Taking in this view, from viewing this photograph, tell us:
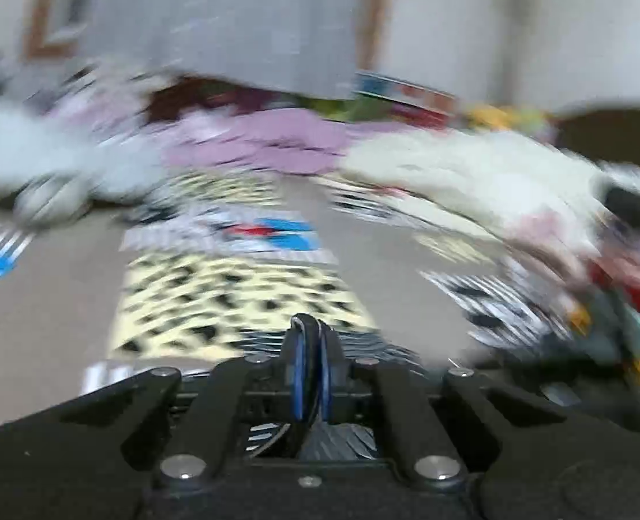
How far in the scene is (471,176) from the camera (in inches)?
42.56

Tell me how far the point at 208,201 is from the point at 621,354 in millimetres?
833

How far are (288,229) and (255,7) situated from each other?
1.129 m

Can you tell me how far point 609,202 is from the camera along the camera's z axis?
53.8cm

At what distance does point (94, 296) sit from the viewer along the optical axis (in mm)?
466

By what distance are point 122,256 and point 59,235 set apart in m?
0.129

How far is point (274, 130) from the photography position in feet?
4.509

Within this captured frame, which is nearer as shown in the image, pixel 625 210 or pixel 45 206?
pixel 625 210

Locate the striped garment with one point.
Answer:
(384,351)

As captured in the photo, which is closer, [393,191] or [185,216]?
[185,216]

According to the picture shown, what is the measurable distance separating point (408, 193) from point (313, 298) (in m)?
0.703

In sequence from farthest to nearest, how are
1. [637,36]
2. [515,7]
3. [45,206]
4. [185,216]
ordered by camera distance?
[515,7]
[637,36]
[185,216]
[45,206]

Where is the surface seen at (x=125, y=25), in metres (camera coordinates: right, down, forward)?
(-0.741, -0.888, 1.342)

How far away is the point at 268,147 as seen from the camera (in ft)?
4.392

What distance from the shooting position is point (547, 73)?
165.8 cm

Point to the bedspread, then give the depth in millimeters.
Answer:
[55,308], 421 millimeters

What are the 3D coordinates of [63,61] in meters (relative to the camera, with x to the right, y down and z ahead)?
(-1.024, -0.783, 1.358)

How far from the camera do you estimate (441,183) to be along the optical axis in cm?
111.6

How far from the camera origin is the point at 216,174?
3.782 feet
